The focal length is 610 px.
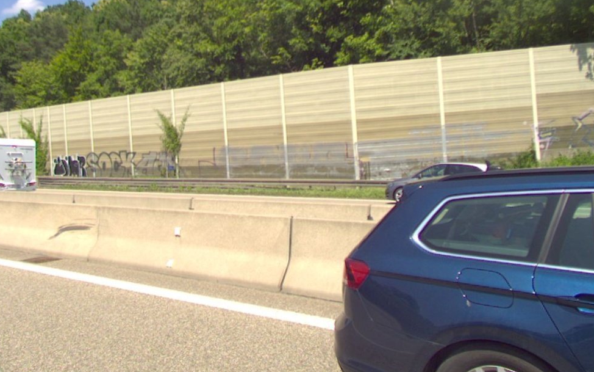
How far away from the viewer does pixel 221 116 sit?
34.0 meters

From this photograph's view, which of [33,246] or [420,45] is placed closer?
[33,246]

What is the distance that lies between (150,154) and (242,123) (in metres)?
7.48

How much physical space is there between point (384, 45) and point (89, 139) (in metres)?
21.3

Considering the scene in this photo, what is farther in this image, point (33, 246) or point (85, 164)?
point (85, 164)

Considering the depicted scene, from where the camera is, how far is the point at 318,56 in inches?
1380

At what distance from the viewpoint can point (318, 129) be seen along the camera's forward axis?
1203 inches

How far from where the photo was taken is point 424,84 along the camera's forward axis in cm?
2924

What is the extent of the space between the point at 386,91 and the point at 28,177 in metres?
16.7

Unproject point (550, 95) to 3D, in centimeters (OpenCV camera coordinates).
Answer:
(1128, -400, 2901)

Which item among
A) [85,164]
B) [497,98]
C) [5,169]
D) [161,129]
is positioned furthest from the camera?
[85,164]

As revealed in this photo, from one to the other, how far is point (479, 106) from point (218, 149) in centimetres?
1384

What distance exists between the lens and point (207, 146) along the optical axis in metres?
34.8

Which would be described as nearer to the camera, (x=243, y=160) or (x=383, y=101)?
(x=383, y=101)

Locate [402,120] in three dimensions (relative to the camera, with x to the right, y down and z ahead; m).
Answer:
(4.88, -3.00, 29.36)

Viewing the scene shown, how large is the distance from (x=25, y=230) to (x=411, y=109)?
22194 millimetres

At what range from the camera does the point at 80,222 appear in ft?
29.9

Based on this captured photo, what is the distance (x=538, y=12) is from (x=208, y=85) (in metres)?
18.7

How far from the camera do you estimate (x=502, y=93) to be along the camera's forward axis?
1144 inches

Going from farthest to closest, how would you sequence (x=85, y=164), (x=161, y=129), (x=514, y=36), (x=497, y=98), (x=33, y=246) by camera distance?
1. (x=85, y=164)
2. (x=161, y=129)
3. (x=514, y=36)
4. (x=497, y=98)
5. (x=33, y=246)

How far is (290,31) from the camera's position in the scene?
34.5 meters

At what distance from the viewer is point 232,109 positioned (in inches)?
1317

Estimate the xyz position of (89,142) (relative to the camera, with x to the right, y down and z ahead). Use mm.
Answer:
(-14324, -2930, 40486)
